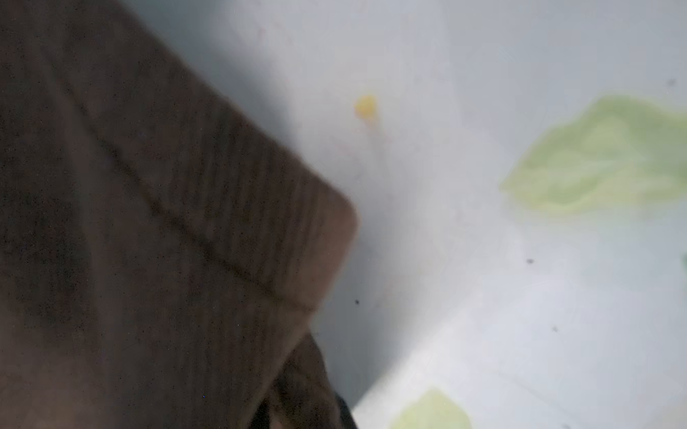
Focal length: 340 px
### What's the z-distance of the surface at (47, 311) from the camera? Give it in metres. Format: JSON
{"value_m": 0.076}

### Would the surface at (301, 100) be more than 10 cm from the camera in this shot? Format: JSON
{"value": false}

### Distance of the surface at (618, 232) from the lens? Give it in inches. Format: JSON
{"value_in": 3.3}

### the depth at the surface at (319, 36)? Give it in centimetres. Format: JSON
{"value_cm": 6.6}

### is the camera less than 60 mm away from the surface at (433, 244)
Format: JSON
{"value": false}

